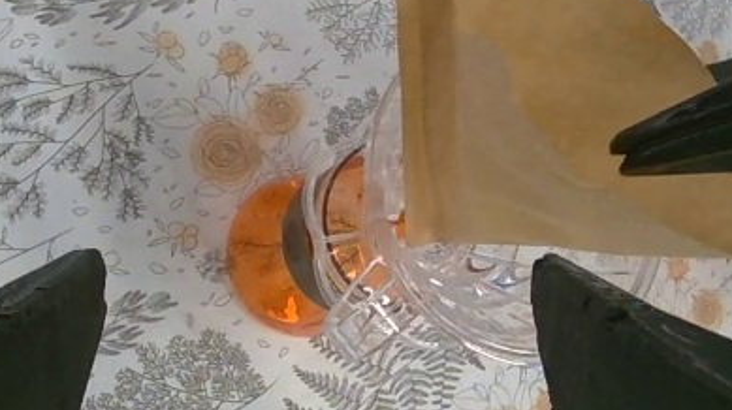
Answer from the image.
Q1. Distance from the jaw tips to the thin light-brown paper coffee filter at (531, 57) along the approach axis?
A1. About 75 mm

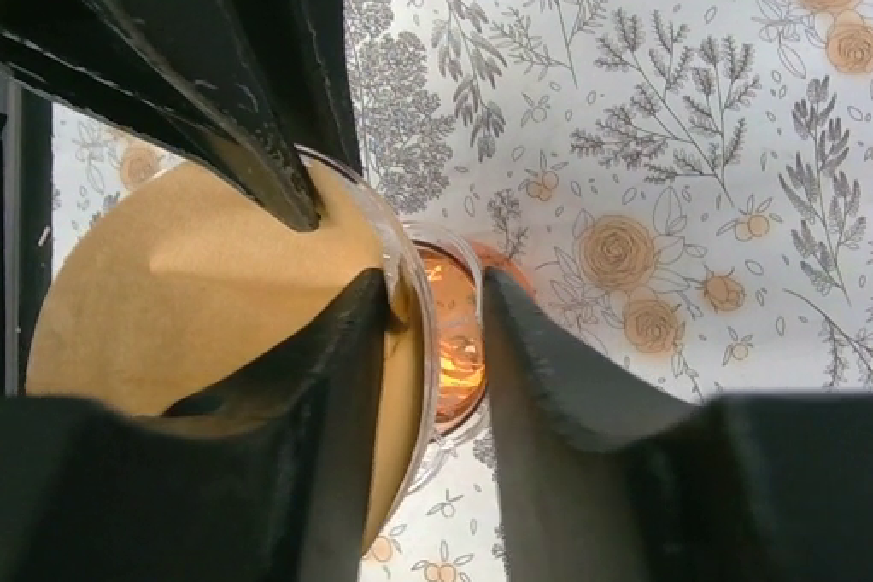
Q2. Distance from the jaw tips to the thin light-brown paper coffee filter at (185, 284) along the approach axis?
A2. About 17 mm

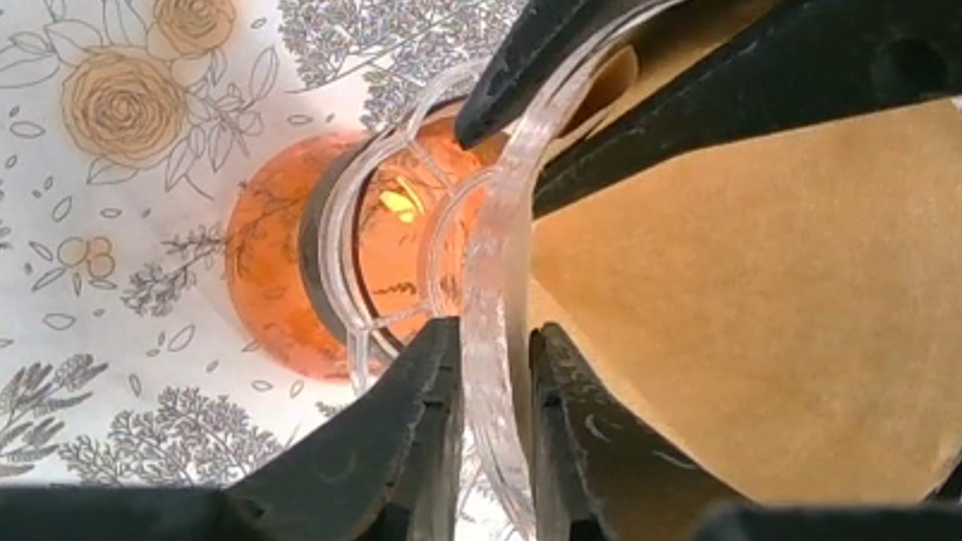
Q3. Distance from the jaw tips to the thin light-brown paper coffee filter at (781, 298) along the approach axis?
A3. About 23 mm

